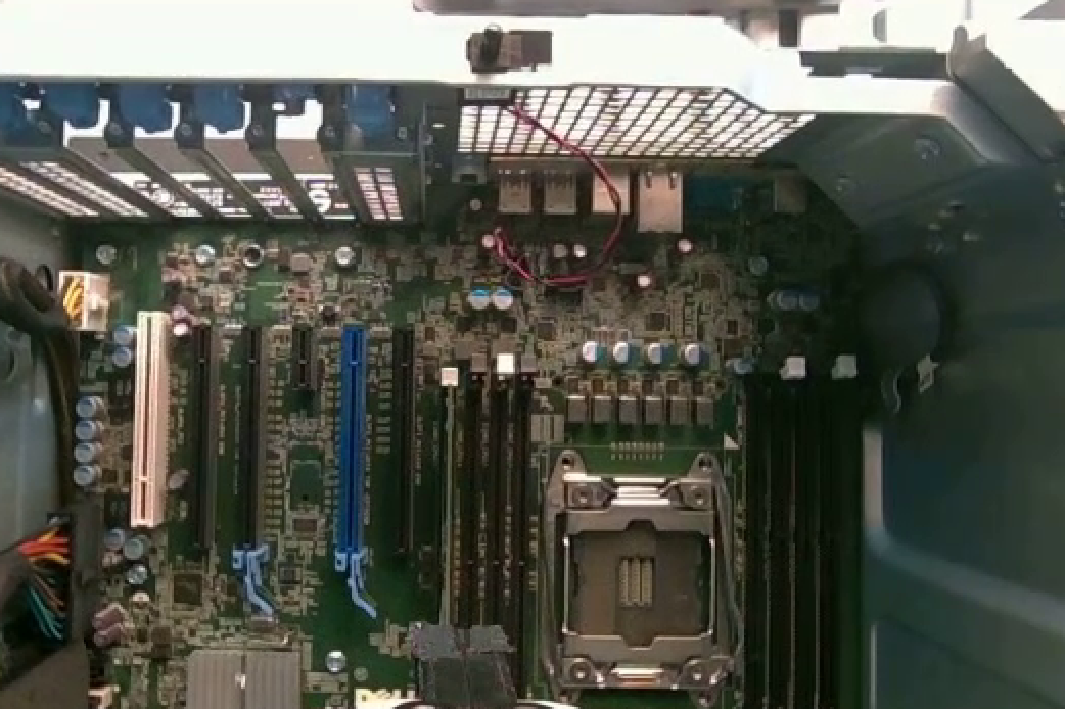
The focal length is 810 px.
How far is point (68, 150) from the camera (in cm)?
23.5
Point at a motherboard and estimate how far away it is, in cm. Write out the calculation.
Position in the image: (403, 438)
Edges: (85, 487), (845, 458)
Size in the image = √((845 - 85)² + (487 - 458)²) = 761 px
Real size ≈ 31.4 cm
Depth = focal length × real size / size in the image = 810 × 31.4 / 761 = 33.4 cm
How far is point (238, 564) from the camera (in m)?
0.317
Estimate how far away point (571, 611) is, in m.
0.325
